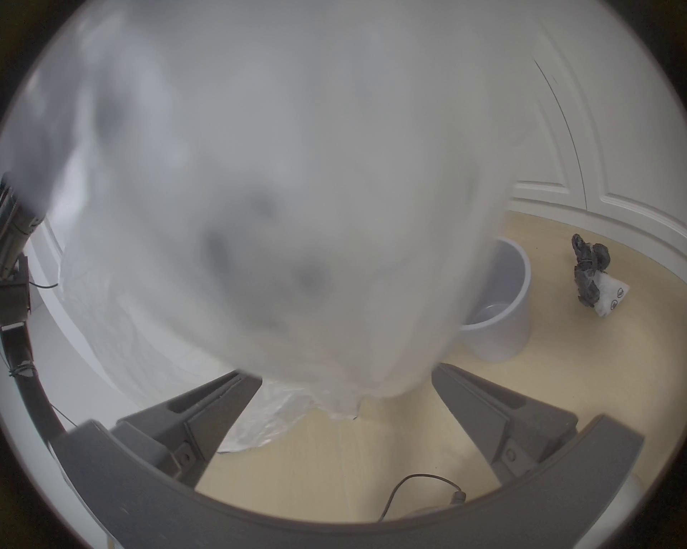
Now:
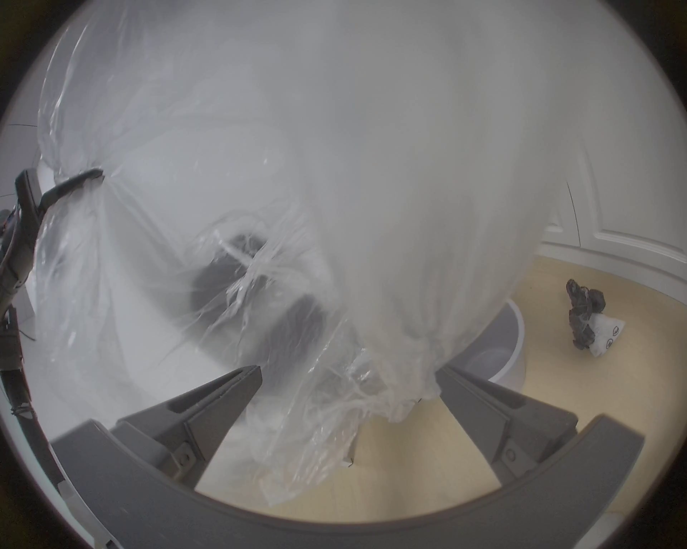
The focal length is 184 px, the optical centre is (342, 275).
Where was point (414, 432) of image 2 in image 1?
[418, 384]
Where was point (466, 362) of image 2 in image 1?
[471, 315]
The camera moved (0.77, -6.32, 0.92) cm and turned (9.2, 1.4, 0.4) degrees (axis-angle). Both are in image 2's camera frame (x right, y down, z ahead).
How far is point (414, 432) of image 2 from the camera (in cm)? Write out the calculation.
Same point in image 1: (418, 384)
Lens distortion: too large to triangulate
Estimated depth ≈ 42.2 cm
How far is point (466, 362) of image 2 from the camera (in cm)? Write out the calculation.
Same point in image 1: (471, 315)
Lens distortion: too large to triangulate
Estimated depth ≈ 43.9 cm
